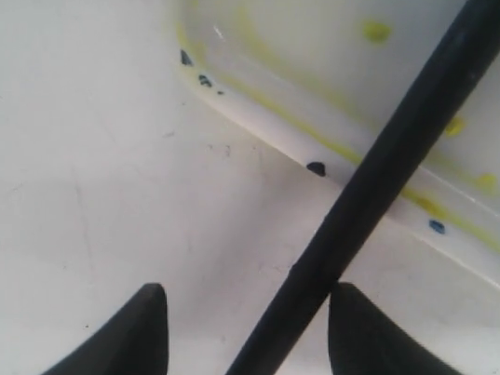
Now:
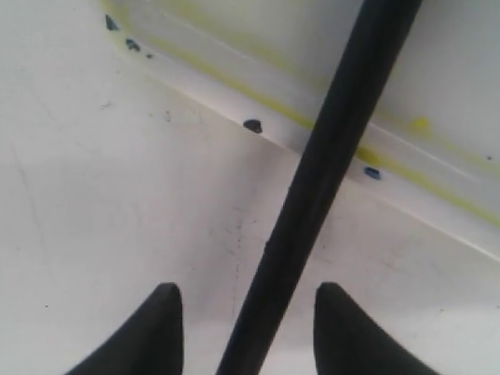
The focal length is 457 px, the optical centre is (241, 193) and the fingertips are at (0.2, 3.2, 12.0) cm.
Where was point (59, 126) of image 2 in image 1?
[119, 149]
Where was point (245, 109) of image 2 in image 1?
[310, 151]
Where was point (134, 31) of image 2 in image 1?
[208, 67]
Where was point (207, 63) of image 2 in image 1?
[275, 104]
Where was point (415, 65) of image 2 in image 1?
[486, 121]
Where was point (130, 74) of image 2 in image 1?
[195, 107]
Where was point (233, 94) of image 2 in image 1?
[298, 136]
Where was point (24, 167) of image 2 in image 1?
[81, 184]
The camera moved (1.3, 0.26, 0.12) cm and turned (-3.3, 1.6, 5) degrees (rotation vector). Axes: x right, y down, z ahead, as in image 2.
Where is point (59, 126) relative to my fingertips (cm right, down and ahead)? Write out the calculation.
Same point in image 1: (119, 149)
Lens distortion: small
With the camera's turn undone = (119, 149) rotated by (3.3, -1.6, -5) degrees = (100, 133)
Disparity in x = 100 - 59 = 41 px
Pixels from centre = 100 - 241 = -141 px
Depth = (focal length · move right - pixels from centre · move ahead) / disparity = (457 · 1.3 - (-141) · 0.12) / 41 = (594.1 - (-16.92)) / 41 = 611.02 / 41 = 14.9 cm
Right of the camera = (x - centre x) · depth / focal length = (59 - 241) · 14.9 / 457 = -5.9 cm
Down from the camera = (y - centre y) · depth / focal length = (126 - 193) · 14.9 / 457 = -2.2 cm
From the fingertips = (right, down, depth) - fingertips = (-5.9, -2.2, 14.9) - (0.2, 3.2, 12.0) = (-6.1, -5.4, 2.9) cm
Would closing now pinch that exact spot? no
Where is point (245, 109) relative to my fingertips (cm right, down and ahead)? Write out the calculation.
Same point in image 1: (310, 151)
Lens distortion: small
With the camera's turn undone = (310, 151) rotated by (3.3, -1.6, -5) degrees = (292, 119)
Disparity in x = 292 - 245 = 47 px
Pixels from centre = 292 - 241 = 51 px
Depth = (focal length · move right - pixels from centre · move ahead) / disparity = (457 · 1.3 - 51 · 0.12) / 47 = (594.1 - 6.12) / 47 = 587.98 / 47 = 12.5 cm
Right of the camera = (x - centre x) · depth / focal length = (245 - 241) · 12.5 / 457 = 0.1 cm
Down from the camera = (y - centre y) · depth / focal length = (109 - 193) · 12.5 / 457 = -2.3 cm
From the fingertips = (right, down, depth) - fingertips = (0.1, -2.3, 12.5) - (0.2, 3.2, 12.0) = (-0.1, -5.5, 0.5) cm
Would closing now pinch that exact spot? no
